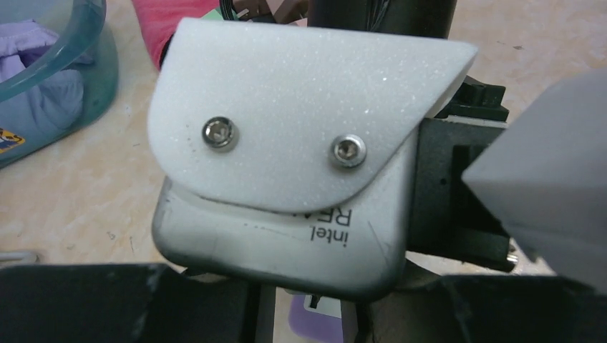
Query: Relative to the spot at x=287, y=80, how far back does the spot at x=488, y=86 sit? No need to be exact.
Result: 1 in
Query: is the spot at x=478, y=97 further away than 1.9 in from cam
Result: Yes
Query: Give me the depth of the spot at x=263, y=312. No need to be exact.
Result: 3 in
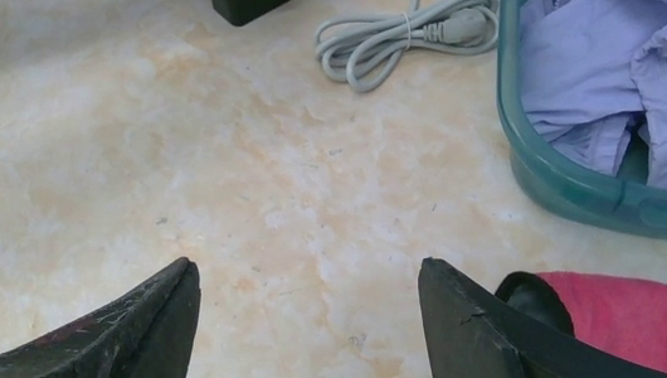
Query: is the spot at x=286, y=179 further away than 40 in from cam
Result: No
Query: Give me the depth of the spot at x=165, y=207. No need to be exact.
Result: 16 in
